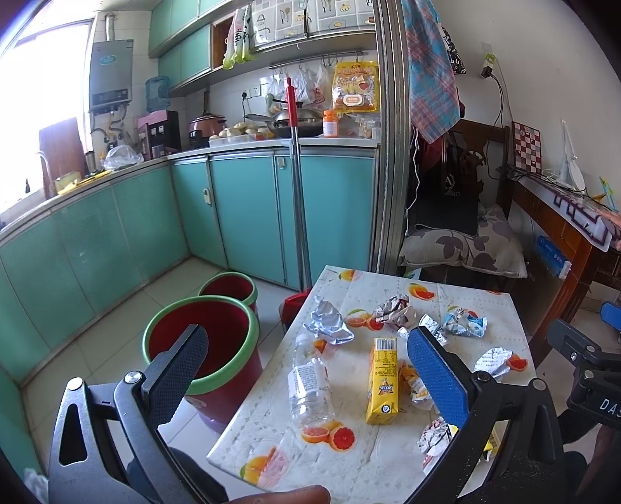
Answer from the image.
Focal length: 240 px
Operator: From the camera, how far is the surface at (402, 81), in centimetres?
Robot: The surface at (402, 81) sits about 41.3 cm away.
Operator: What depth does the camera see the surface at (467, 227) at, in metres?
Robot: It's about 0.754 m away.
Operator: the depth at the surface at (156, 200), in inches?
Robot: The camera is 50.7 in from the surface at (156, 200).
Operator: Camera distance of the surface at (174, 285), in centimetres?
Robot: I'd say 136.6 cm.
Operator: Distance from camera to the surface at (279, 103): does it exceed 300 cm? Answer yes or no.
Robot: No.
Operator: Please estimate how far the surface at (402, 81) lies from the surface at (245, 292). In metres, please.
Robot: About 0.957 m apart.
